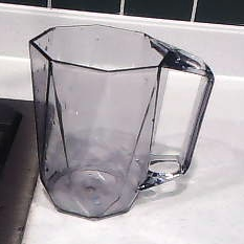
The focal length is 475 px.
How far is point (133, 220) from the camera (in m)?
0.299
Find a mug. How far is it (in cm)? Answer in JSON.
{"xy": [105, 120], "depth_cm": 26.6}
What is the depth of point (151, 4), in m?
0.506
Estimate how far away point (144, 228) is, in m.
0.293
